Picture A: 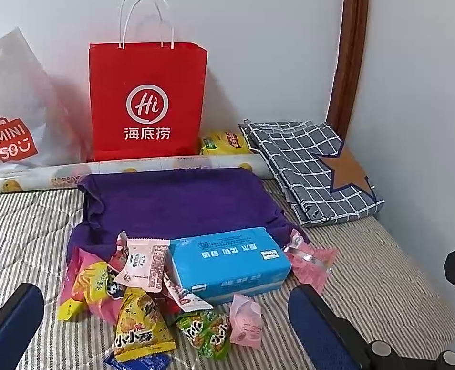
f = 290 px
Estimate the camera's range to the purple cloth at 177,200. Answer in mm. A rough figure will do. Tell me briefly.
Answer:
About 550 mm from the camera.
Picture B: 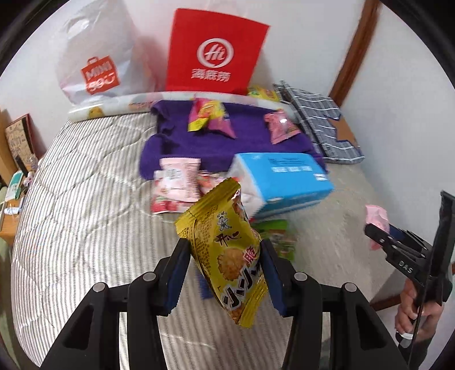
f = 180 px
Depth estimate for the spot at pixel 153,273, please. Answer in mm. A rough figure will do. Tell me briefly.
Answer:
69 mm from the camera.
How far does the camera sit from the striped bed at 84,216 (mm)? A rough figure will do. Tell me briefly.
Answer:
Roughly 183 mm from the viewpoint.
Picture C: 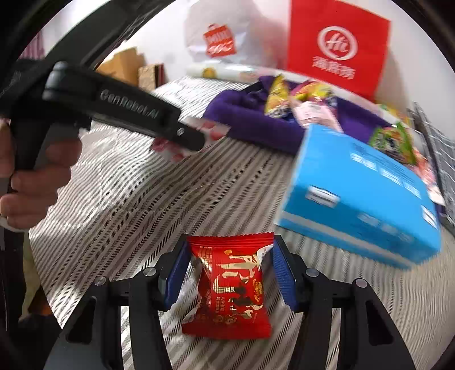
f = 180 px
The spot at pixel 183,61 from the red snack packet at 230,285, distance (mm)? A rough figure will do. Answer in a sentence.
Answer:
It comes to 779 mm.
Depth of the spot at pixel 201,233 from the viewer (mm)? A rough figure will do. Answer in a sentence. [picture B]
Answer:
It's roughly 94 mm from the lens.
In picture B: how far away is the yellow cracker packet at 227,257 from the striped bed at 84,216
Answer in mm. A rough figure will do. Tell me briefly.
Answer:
About 221 mm.
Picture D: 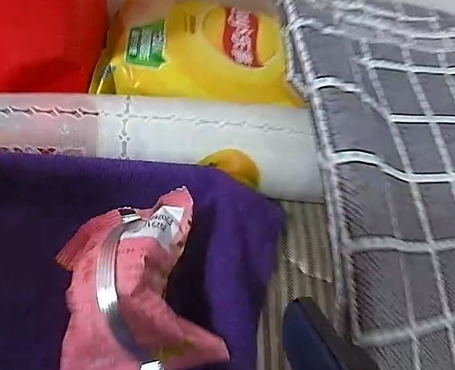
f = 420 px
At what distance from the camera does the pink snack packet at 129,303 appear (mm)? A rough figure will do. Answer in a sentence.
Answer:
I'd estimate 161 mm.
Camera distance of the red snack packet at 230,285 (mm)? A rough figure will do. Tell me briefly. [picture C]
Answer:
Roughly 91 mm from the viewpoint.
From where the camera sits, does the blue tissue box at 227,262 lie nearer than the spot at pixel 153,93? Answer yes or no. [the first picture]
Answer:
Yes.
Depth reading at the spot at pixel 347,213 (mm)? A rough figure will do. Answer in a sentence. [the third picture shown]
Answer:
The camera is 91 mm from the spot at pixel 347,213.
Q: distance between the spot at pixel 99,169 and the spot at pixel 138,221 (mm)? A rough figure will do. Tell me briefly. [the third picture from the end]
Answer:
Approximately 132 mm.
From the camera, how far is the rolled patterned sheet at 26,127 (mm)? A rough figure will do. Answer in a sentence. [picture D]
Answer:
It's roughly 218 mm from the lens.
